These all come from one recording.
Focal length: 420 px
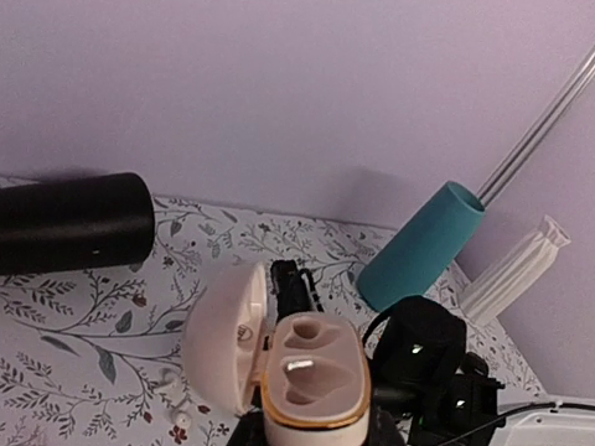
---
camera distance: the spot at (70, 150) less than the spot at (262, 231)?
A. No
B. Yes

B

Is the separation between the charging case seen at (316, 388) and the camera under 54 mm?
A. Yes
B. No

B

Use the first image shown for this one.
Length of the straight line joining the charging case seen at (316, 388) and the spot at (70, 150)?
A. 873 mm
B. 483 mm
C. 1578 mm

B

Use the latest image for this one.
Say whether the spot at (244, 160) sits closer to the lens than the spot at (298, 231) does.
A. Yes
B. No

A

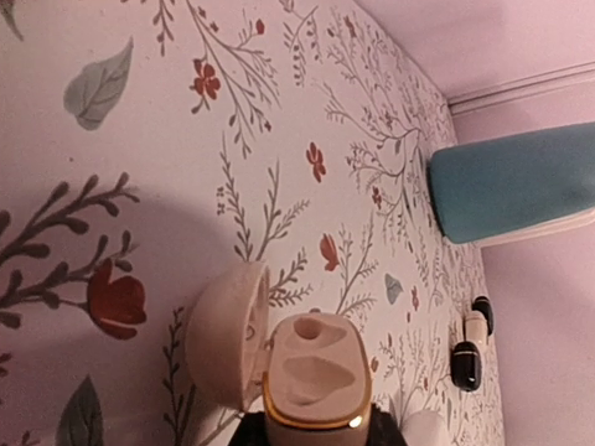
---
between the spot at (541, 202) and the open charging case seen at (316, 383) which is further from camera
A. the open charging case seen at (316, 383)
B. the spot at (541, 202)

B

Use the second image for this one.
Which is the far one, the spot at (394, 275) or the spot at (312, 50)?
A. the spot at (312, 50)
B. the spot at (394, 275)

B

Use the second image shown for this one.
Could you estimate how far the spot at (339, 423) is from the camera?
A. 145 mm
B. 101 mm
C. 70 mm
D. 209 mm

C

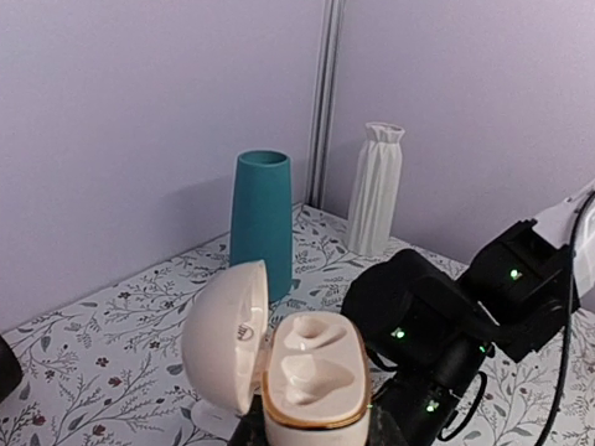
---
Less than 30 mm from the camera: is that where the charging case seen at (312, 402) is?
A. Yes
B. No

B

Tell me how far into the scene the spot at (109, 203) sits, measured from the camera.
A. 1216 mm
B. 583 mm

B

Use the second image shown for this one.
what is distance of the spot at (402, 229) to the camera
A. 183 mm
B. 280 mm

B

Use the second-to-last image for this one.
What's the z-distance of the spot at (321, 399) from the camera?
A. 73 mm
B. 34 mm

A

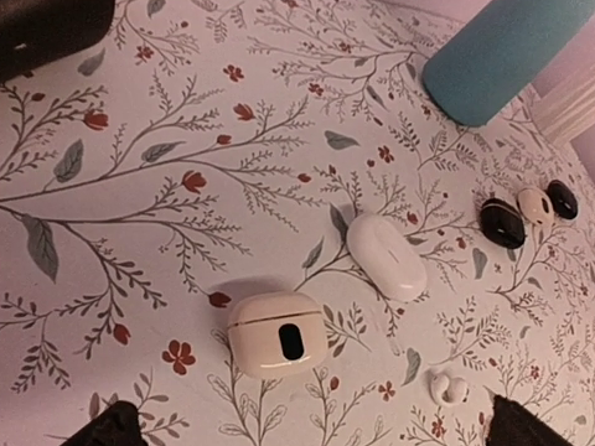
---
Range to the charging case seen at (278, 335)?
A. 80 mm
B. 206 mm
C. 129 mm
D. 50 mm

B

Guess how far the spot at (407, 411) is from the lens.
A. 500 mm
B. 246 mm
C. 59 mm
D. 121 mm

B

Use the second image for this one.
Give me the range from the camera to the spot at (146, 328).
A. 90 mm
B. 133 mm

A

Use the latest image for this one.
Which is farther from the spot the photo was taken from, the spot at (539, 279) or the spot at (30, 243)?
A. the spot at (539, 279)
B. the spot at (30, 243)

A

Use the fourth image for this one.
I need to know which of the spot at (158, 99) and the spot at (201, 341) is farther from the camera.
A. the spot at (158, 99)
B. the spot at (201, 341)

A

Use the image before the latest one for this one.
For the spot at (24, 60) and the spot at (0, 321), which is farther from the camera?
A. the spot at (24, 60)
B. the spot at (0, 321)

B

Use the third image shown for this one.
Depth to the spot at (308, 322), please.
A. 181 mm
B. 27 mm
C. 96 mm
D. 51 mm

C

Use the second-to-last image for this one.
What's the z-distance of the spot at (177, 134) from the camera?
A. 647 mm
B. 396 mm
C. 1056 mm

A

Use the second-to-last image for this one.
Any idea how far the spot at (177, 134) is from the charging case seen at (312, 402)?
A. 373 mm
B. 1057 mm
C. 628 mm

C

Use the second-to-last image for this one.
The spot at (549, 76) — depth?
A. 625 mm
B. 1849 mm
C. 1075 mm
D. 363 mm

A

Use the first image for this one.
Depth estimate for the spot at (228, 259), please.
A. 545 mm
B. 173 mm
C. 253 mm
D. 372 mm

A

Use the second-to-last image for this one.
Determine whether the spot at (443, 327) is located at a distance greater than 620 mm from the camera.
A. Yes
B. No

B

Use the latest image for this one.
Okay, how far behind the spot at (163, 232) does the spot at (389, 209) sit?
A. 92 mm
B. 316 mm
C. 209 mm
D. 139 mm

A

